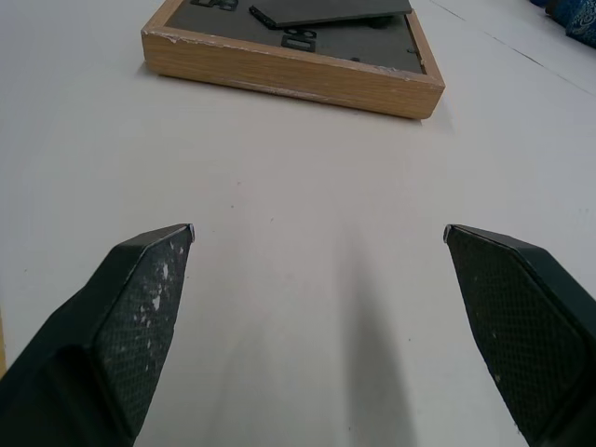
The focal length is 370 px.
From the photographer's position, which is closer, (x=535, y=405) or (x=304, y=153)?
(x=535, y=405)

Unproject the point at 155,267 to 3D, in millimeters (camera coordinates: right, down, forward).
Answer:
(-28, 9, 76)

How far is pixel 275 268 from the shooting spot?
0.14 m

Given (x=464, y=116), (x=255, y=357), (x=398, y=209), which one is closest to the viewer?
(x=255, y=357)

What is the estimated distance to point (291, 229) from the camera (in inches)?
5.84

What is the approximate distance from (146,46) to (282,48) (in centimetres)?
6.8

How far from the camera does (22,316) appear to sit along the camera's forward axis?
11.0 centimetres

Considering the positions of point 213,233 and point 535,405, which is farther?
point 213,233

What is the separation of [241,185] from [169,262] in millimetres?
79

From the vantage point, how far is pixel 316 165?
17.6 cm

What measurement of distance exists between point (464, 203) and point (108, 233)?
0.15 meters

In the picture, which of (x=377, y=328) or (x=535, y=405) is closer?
(x=535, y=405)

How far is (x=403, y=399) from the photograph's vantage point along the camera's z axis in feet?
0.37

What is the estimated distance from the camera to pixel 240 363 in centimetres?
11.4

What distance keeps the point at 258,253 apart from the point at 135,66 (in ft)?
0.45

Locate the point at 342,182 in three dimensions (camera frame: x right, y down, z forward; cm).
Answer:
(2.3, -1.9, 17.1)

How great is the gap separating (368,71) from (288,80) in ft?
0.14

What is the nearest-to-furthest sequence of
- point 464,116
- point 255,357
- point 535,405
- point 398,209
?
1. point 535,405
2. point 255,357
3. point 398,209
4. point 464,116

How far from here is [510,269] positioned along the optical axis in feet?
0.24

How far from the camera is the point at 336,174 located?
174 millimetres

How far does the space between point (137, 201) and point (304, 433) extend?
10.1 cm

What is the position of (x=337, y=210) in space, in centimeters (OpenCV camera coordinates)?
(1.9, -0.5, 15.9)

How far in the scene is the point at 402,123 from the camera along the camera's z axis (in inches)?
8.36
